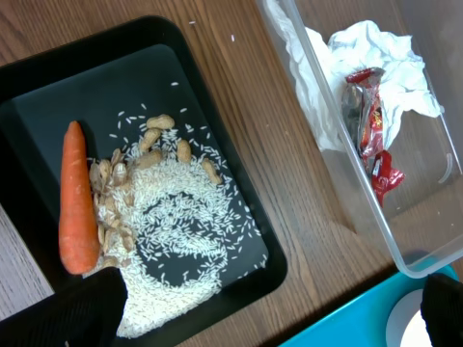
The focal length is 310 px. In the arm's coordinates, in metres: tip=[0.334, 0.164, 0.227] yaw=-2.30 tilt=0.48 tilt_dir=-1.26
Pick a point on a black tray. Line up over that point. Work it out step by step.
Black tray: at (15, 159)
Spot straight below the gripper: (215, 197)
Offset right in the picture ≈ -0.177 m
Offset up in the picture ≈ 0.036 m
Picture right, in the arm's axes = (cos(yaw), sin(yaw)) = (cos(-2.30), sin(-2.30)) = (-0.666, -0.746)
Picture up, in the arm's axes = (-sin(yaw), cos(yaw)) = (0.746, -0.666)
Move = offset right × picture right + offset up × picture up = -0.177 × (-0.666, -0.746) + 0.036 × (0.746, -0.666) = (0.145, 0.108) m
New position = tip + move = (0.334, 0.164) + (0.145, 0.108) = (0.479, 0.272) m
Distance to move = √(0.145² + 0.108²) = 0.181 m
Lined up already (within 0.02 m)? 0.181 ≥ 0.02, so no
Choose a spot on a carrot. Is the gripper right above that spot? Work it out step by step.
Carrot: at (79, 246)
Spot straight below the gripper: (215, 197)
Offset right in the picture ≈ -0.118 m
Offset up in the picture ≈ -0.039 m
Picture right, in the arm's axes = (cos(yaw), sin(yaw)) = (cos(-2.30), sin(-2.30)) = (-0.666, -0.746)
Picture up, in the arm's axes = (-sin(yaw), cos(yaw)) = (0.746, -0.666)
Move = offset right × picture right + offset up × picture up = -0.118 × (-0.666, -0.746) + (-0.039) × (0.746, -0.666) = (0.049, 0.114) m
New position = tip + move = (0.334, 0.164) + (0.049, 0.114) = (0.383, 0.278) m
Distance to move = √(0.049² + 0.114²) = 0.124 m
Lined up (within 0.02 m)? 0.124 ≥ 0.02, so no
